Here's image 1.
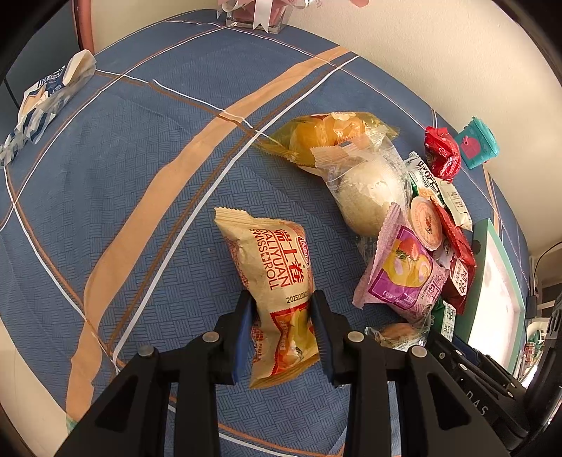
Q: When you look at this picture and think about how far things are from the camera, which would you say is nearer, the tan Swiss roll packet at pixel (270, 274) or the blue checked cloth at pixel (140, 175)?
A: The tan Swiss roll packet.
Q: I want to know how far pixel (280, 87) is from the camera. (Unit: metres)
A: 0.203m.
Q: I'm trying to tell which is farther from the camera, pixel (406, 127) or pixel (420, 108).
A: Pixel (420, 108).
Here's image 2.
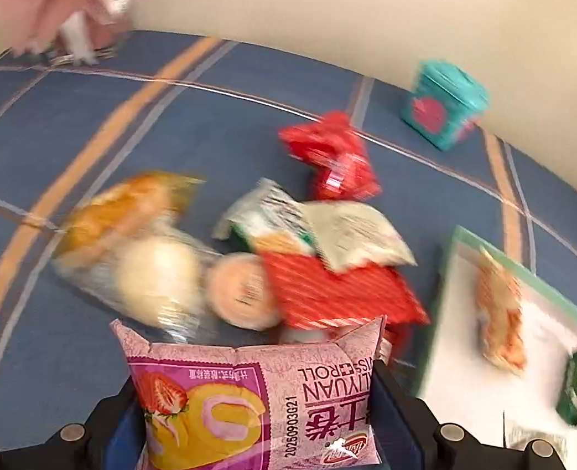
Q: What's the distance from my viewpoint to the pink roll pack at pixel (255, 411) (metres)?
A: 0.081m.
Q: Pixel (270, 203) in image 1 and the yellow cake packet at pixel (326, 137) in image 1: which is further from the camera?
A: Pixel (270, 203) in image 1.
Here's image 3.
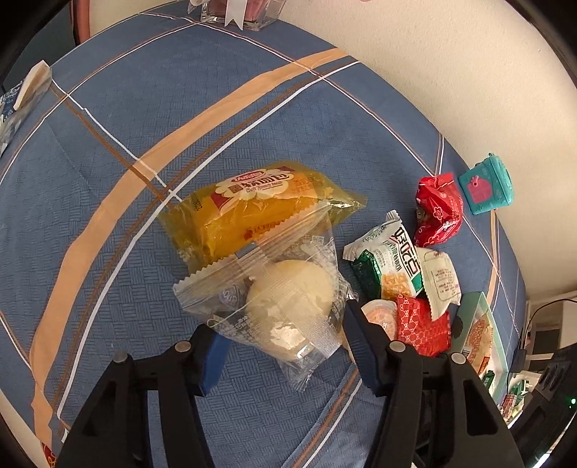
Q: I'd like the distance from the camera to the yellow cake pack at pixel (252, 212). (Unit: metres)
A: 0.102m.
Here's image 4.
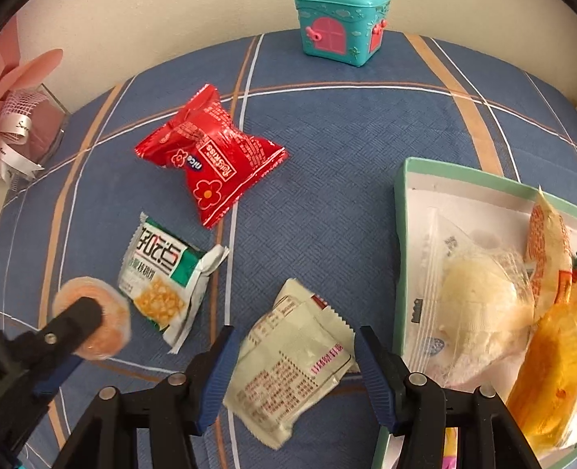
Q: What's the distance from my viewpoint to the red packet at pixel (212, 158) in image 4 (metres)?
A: 0.138m.
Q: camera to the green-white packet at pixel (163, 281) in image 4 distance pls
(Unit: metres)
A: 0.128m.
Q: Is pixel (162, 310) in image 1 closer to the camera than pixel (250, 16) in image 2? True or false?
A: True.
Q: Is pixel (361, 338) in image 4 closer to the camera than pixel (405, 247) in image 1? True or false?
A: True.
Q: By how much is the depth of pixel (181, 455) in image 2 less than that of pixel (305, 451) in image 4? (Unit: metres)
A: 0.033m.
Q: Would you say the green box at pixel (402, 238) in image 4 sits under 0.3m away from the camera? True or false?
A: True.
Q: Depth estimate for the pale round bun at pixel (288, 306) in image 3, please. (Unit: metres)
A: 0.096m.
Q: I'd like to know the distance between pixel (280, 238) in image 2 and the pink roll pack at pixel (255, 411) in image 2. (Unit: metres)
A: 0.158m.
